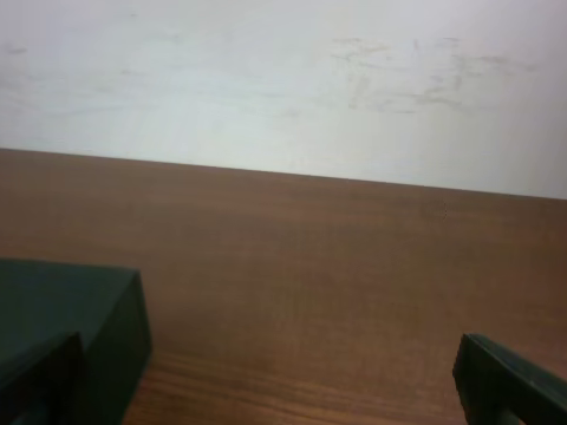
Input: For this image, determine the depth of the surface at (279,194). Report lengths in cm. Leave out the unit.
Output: 57
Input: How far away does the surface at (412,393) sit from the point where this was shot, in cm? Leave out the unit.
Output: 28
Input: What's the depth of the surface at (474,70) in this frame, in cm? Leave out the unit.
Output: 54
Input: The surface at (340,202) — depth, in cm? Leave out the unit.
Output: 56
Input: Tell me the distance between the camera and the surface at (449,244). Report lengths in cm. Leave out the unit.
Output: 47
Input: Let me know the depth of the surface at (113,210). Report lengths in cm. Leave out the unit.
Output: 51
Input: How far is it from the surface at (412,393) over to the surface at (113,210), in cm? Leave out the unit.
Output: 42
